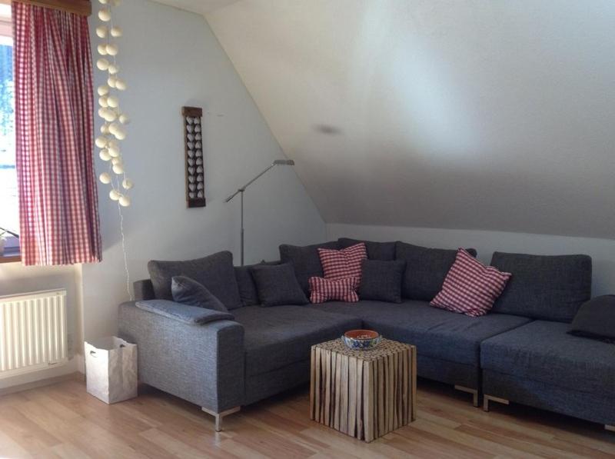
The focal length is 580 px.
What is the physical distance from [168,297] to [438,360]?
1748 millimetres

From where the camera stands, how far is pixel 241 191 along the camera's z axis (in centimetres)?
464

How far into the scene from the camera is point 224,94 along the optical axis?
4586 mm

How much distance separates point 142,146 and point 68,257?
0.95 metres

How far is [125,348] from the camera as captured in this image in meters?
3.54

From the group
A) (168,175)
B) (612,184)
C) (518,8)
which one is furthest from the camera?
(168,175)

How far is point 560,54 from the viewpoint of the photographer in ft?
9.87

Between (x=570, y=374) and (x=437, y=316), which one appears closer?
(x=570, y=374)

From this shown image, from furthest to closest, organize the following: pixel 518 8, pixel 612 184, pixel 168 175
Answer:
pixel 168 175
pixel 612 184
pixel 518 8

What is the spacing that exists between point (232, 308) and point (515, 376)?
188cm

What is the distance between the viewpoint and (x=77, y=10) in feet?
11.8

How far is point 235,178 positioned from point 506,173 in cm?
210

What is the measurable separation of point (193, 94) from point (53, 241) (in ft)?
5.00

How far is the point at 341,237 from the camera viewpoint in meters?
5.55

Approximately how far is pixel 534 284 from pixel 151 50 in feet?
10.2

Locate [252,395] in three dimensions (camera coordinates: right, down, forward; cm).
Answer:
(-31, 94, 326)

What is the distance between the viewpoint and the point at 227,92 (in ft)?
15.1

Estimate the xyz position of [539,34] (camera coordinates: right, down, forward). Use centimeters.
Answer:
(119, -101, 297)

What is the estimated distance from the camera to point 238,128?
4.72 meters

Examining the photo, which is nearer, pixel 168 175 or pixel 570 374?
pixel 570 374

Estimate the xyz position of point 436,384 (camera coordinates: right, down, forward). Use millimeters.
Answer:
(859, 1036, 3850)

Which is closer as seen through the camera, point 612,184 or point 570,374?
point 570,374

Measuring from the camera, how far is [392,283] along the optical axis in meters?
4.43
